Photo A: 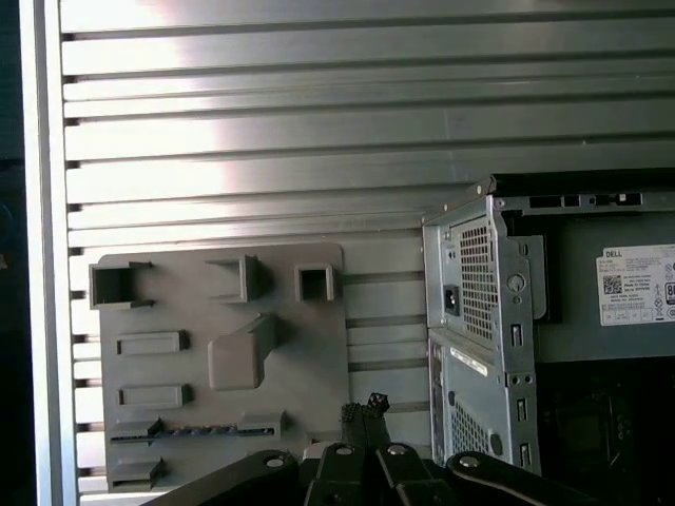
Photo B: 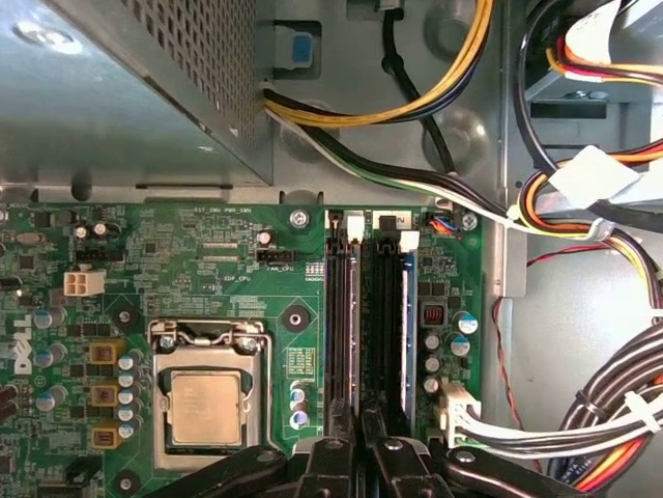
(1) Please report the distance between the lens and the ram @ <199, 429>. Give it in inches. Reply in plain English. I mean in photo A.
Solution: Depth: 14.1 inches.
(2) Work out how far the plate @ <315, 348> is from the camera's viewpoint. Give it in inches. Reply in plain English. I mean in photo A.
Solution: Roughly 14.7 inches from the viewpoint.
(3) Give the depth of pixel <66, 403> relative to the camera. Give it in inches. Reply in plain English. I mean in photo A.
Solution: 14.7 inches.
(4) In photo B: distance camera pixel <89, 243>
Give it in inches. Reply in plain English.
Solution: Close to 7.1 inches.
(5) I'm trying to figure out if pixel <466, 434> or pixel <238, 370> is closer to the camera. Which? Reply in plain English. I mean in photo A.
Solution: Should be pixel <238, 370>.
